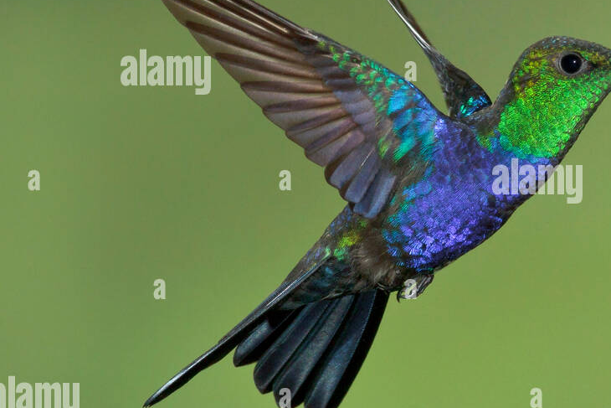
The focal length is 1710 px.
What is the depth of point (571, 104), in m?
0.25
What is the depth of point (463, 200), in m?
0.26
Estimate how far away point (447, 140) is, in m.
0.26
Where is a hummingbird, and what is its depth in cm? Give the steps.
Pixel: (374, 163)
Opposite edges: (146, 403), (570, 38)
Span in the image = √((570 - 146)² + (403 - 38)²) = 559 px
Physical span ≈ 8.5 cm
Depth = focal length × physical span / span in the image = 1710 × 8.5 / 559 = 26.0 cm
